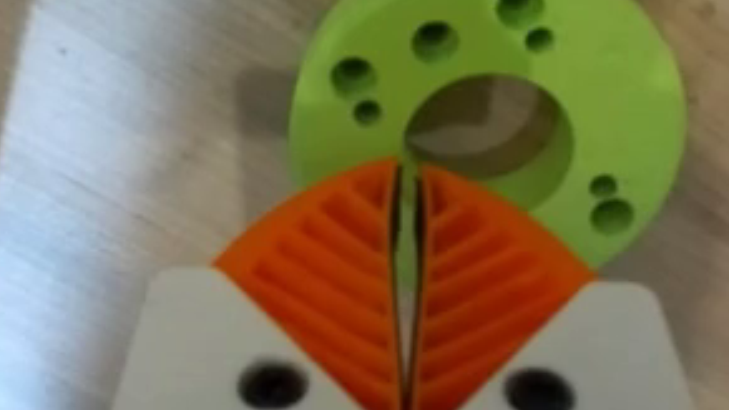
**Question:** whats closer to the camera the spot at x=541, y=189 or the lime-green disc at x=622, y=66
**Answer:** The lime-green disc at x=622, y=66

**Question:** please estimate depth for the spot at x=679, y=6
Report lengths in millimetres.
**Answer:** 195 millimetres

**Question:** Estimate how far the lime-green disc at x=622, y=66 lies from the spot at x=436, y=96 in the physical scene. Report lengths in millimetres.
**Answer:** 42 millimetres

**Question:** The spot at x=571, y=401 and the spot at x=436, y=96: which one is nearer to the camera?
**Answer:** The spot at x=571, y=401

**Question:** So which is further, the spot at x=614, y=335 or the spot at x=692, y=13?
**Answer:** The spot at x=692, y=13

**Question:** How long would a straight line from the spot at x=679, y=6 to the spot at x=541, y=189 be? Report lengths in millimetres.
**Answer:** 51 millimetres

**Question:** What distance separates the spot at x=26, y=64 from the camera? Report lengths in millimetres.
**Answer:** 203 millimetres

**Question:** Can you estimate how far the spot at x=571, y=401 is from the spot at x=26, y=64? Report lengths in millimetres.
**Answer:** 142 millimetres

